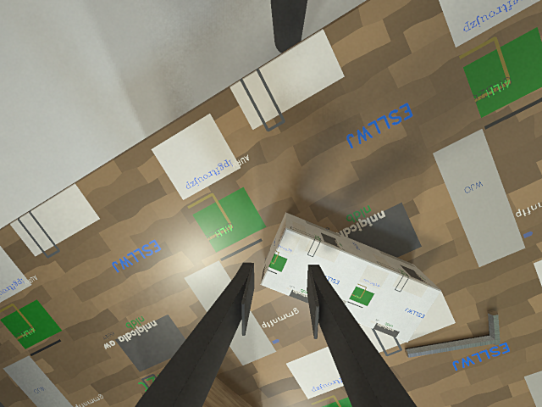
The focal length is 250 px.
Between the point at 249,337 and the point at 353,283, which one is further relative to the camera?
the point at 249,337

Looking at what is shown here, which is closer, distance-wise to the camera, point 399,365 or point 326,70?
point 326,70

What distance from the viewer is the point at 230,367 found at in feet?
0.829

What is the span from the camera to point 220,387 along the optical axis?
25.1 cm

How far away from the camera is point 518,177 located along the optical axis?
0.196m

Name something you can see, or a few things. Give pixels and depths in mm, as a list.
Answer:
- hex key [462,342]: 227 mm
- box [353,274]: 178 mm

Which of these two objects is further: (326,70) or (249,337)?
(249,337)

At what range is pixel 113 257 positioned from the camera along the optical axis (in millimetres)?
231

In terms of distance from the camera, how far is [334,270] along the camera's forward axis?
178 millimetres

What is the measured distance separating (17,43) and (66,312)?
116.6cm

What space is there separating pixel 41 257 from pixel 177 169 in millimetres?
160

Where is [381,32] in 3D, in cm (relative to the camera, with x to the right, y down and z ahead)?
(7.8, -12.1, 17.9)

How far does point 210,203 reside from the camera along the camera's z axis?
214 millimetres

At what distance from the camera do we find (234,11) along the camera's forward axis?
0.835m

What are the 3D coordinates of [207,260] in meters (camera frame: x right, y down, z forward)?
(-0.057, 0.052, 0.227)

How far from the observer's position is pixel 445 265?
0.709 ft

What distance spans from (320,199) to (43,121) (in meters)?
1.208

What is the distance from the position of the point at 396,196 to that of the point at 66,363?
364 mm
